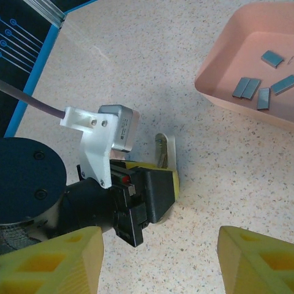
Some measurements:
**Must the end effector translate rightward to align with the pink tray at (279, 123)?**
Yes

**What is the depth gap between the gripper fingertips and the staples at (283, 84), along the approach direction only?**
The staples at (283, 84): 8.4 in.

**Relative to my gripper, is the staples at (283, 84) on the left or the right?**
It's right for the staples at (283, 84).

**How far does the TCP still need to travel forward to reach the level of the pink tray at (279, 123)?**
Around 6.6 in forward.

